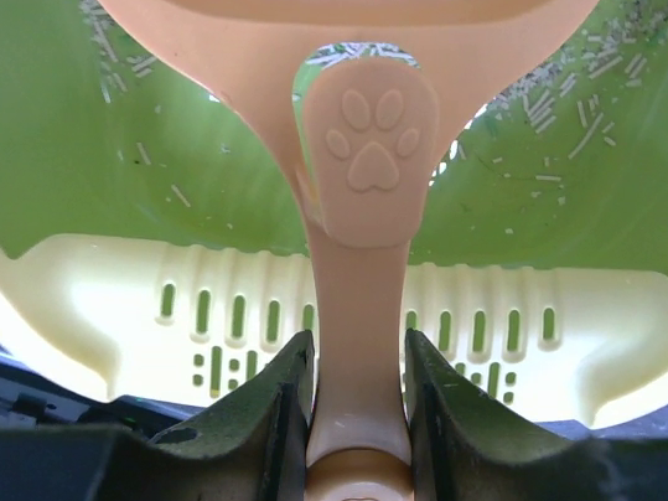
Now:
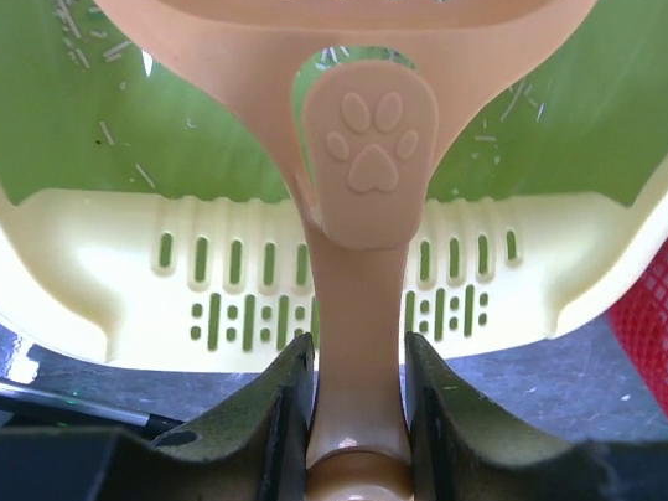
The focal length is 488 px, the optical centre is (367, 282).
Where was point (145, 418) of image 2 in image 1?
hidden
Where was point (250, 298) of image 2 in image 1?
[252, 353]
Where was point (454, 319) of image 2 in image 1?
hidden
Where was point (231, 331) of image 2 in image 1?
[233, 382]
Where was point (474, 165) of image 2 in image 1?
[532, 206]
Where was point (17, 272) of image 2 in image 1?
[17, 321]
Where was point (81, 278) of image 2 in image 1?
[82, 325]
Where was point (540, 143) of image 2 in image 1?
[616, 187]
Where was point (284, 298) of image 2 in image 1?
hidden
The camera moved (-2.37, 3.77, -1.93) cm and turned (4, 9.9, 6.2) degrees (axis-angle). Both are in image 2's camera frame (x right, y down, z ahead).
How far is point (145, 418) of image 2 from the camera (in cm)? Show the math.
In image 1: hidden, so can't triangulate
Depth by eye ≈ 32.8 cm
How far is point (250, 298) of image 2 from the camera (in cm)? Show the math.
In image 1: (252, 353)
Lens distortion: small
Corrected for the turn = (252, 353) rotated by (-4, -9.9, -6.2) degrees = (167, 411)
Disparity in y = 411 - 298 = 113 px
Pixels from centre = 411 - 282 = 129 px
Depth = (focal length × move down - pixels from centre × move ahead) / disparity = (488 × 3.77 - 129 × (-1.93)) / 113 = (1839.76 - (-248.97)) / 113 = 2088.73 / 113 = 18.5 cm
